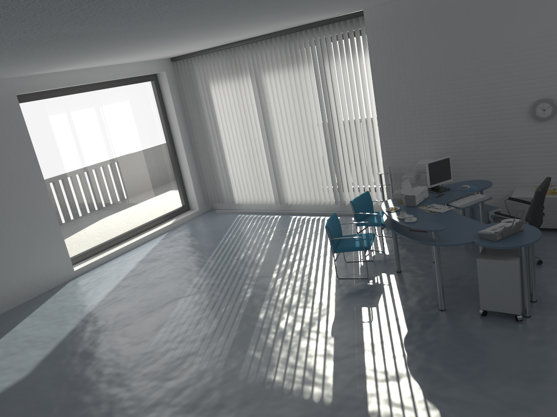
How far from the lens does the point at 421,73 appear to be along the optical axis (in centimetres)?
685

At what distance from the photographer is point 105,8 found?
3.18 metres

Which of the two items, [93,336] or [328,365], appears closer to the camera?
[328,365]

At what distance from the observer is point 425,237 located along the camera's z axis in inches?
189

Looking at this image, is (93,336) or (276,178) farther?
(276,178)

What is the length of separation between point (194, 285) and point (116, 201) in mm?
3123

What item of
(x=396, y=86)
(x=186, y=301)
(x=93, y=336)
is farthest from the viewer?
(x=396, y=86)

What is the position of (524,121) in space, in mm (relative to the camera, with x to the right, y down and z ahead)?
(3221, -1145, 6326)

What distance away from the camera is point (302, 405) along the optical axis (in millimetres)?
3907

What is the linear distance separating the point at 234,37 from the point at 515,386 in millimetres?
6042

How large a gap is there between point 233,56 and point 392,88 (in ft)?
9.97

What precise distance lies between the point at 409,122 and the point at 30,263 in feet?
19.9

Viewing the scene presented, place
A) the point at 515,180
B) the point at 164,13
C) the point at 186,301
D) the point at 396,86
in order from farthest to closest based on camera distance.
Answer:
the point at 396,86, the point at 515,180, the point at 186,301, the point at 164,13

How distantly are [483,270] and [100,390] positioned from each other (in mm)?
3817

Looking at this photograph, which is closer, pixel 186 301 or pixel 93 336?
pixel 93 336

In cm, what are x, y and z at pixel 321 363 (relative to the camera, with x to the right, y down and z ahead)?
(39, 142, 440)

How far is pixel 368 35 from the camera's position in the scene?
279 inches

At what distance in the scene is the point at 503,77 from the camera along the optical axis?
20.6ft

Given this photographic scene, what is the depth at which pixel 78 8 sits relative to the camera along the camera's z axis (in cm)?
300

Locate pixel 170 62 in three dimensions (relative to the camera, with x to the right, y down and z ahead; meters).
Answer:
(-2.12, -2.87, 9.48)

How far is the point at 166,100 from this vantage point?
961 cm

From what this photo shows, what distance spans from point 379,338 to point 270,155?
4942 mm

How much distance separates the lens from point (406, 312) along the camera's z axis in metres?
4.97
